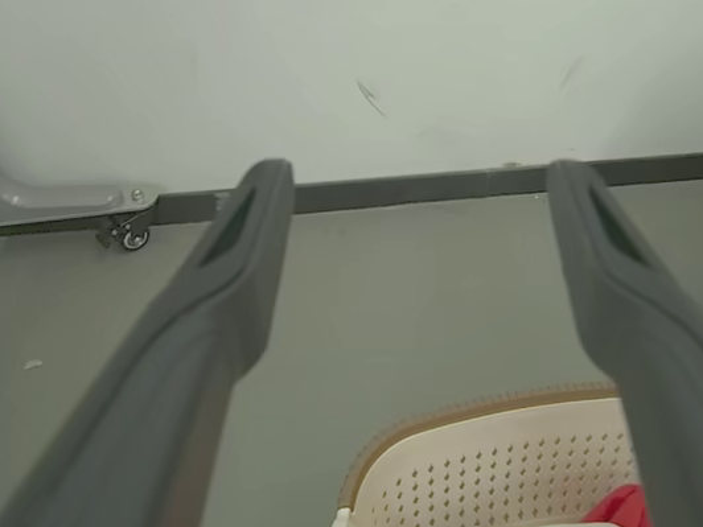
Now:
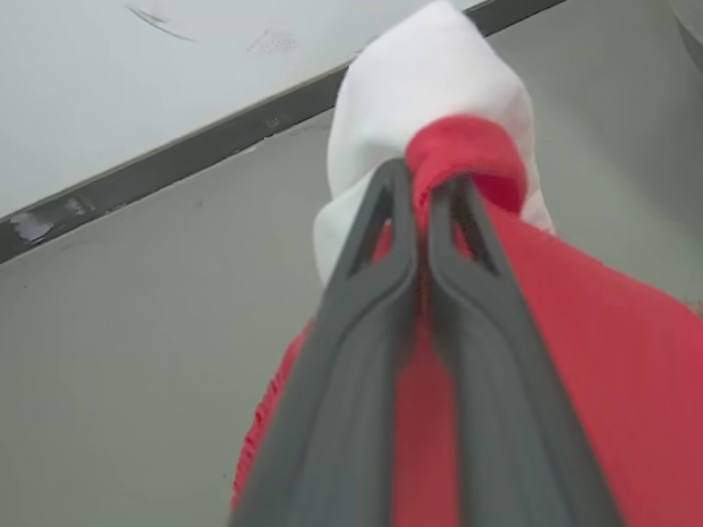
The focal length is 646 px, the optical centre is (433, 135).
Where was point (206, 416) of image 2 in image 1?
[307, 374]
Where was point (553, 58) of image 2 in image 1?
[648, 220]
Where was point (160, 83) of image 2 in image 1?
[354, 138]
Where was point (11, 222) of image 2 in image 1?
[215, 196]
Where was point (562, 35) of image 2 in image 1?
[656, 206]
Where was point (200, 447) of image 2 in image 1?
[296, 392]
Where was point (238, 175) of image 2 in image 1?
[378, 222]
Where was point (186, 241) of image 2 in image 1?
[328, 254]
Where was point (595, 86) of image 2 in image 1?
[669, 252]
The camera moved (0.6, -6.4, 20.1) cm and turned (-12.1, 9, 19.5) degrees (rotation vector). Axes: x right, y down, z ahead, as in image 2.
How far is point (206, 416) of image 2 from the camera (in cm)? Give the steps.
In image 1: (307, 374)
Lens distortion: small
Without the rotation = (307, 374) rotated by (12.1, -9, -19.5) degrees = (274, 279)
Disparity in y = 279 - 416 = -137 px
Pixels from centre = 279 - 135 = 144 px
Depth = (focal length * move down - pixels from centre * move ahead) / disparity = (646 * (-6.4) - 144 * 20.1) / (-137) = (-4134.4 - 2894.4) / (-137) = -7028.8 / (-137) = 51.3 cm
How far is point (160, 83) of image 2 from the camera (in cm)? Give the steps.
In image 1: (354, 138)
Lens distortion: small
Without the rotation = (354, 138) rotated by (12.1, -9, -19.5) degrees = (230, 46)
Disparity in x = 230 - 160 = 70 px
Pixels from centre = 230 - 433 = -203 px
Depth = (focal length * move right - pixels from centre * move ahead) / disparity = (646 * 0.6 - (-203) * 20.1) / 70 = (387.6 - (-4080.3)) / 70 = 4467.9 / 70 = 63.8 cm
